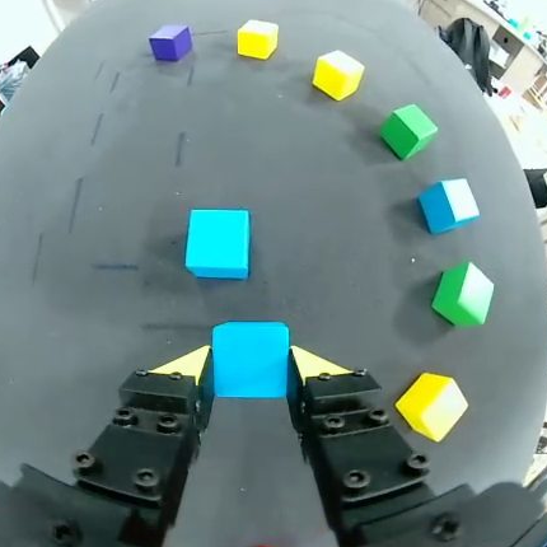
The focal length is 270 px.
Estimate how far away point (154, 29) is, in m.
0.24
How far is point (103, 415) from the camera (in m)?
0.13
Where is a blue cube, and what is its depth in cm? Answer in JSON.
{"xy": [219, 230], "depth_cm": 13.2}
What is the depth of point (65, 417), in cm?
12.7
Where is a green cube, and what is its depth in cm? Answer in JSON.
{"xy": [408, 129], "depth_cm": 15.4}
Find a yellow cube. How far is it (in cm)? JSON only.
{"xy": [337, 71], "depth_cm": 17.0}
